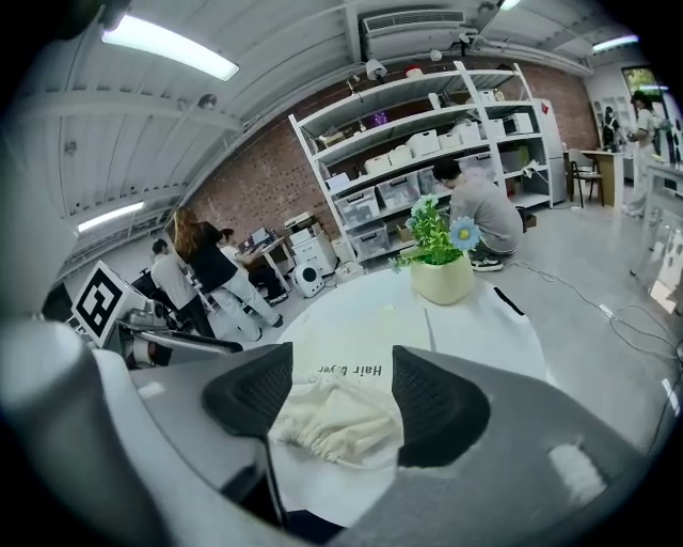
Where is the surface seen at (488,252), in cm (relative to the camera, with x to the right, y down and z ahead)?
(112.8, -11.6, 99.8)

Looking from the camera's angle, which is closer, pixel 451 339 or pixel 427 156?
pixel 451 339

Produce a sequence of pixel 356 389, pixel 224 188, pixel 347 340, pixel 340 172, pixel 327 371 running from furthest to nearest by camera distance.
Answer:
pixel 224 188 → pixel 340 172 → pixel 347 340 → pixel 327 371 → pixel 356 389

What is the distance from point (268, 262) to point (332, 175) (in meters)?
1.479

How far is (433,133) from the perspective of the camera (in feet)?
3.828

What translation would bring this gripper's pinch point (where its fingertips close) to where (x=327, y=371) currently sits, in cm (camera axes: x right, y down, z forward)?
(-1.7, 11.2, 12.5)

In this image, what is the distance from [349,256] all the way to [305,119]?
169.2 cm

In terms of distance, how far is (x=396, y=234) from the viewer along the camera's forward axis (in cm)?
201.7

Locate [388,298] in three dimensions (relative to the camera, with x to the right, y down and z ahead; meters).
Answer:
(0.101, 0.067, 0.338)

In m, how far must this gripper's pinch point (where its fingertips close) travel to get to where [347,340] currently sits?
0.192

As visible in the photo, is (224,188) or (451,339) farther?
(224,188)

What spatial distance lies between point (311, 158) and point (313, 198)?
800mm

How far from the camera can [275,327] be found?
5.401 feet

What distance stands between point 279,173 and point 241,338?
234.5 cm

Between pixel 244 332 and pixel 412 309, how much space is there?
1.810 meters

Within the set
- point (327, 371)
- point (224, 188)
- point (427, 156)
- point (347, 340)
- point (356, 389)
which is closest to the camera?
point (356, 389)

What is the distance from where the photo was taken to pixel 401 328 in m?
0.253

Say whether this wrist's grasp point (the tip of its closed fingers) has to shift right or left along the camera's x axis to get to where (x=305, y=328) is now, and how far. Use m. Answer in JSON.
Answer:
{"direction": "left", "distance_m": 0.080}

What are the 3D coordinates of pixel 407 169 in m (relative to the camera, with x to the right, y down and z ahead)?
(0.794, -1.207, 1.729)

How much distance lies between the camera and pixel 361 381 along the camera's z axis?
193 mm

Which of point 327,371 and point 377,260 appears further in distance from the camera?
point 377,260

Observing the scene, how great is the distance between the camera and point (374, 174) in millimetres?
1520

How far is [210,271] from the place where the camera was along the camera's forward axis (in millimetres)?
1262

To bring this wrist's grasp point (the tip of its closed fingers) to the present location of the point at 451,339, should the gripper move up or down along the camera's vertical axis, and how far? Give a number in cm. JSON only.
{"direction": "down", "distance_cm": 5.0}

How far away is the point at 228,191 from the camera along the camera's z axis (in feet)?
7.760

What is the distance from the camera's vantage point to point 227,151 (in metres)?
1.951

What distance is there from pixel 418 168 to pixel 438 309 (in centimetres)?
208.7
